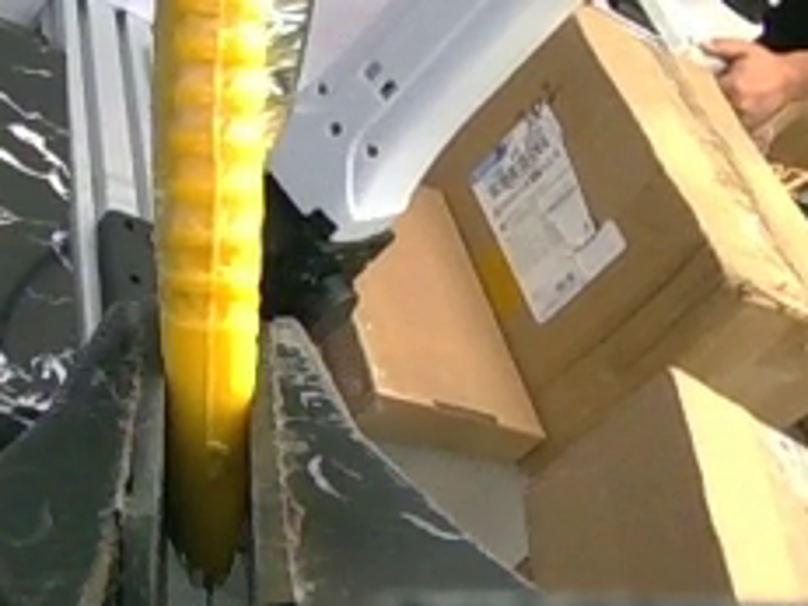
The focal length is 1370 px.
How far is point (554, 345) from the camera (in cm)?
81.3
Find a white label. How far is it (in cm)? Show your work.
Location: (547, 229)
Opposite edges: (498, 239), (580, 193)
Span in pixels = √((580 - 498)² + (239 - 193)²) = 94 px
True span ≈ 6.1 cm
Depth = focal length · true span / span in pixels = 1370 · 6.1 / 94 = 88.9 cm
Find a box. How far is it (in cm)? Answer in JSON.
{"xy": [676, 502], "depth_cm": 57.8}
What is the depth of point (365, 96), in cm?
56.2
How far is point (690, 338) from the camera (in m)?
0.741
